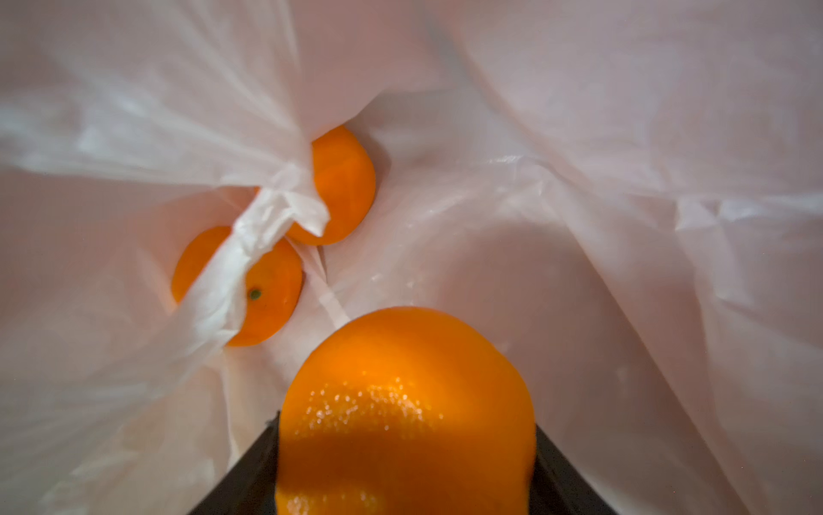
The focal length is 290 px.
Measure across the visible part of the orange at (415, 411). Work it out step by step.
Actual size ≈ 6.4 cm
Edges: (281, 411), (533, 411)
Size in pixels = 533 - 281 = 252 px
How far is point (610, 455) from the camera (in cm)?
12.2
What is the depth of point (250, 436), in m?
0.18
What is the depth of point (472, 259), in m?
0.17
